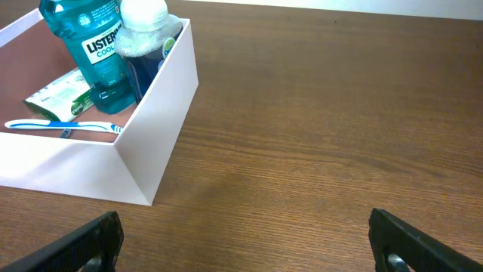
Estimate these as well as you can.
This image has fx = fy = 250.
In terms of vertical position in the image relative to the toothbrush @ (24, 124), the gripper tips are further down.
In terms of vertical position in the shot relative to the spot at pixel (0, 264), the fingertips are further up.
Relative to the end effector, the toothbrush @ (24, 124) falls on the left.
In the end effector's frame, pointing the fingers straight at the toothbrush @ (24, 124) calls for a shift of 25.1cm to the left and 3.4cm down.
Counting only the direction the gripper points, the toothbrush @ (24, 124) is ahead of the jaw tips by 18.8cm.
